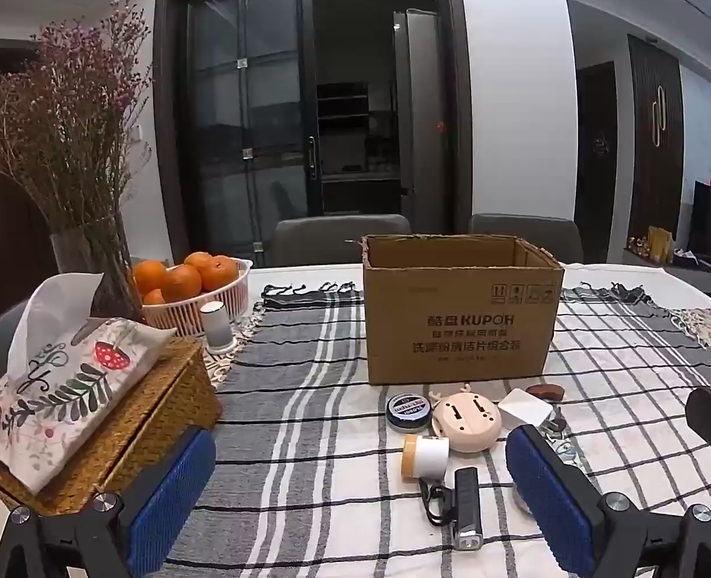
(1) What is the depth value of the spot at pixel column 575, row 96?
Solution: Approximately 136.2 cm.
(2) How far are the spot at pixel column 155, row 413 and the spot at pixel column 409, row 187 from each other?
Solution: Roughly 177.8 cm.
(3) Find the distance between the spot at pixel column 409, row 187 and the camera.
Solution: Estimated at 184.2 cm.
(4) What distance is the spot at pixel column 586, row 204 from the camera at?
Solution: About 303.7 cm from the camera.
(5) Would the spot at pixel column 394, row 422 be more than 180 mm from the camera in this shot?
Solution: Yes.
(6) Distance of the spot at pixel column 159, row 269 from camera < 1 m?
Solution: Yes.
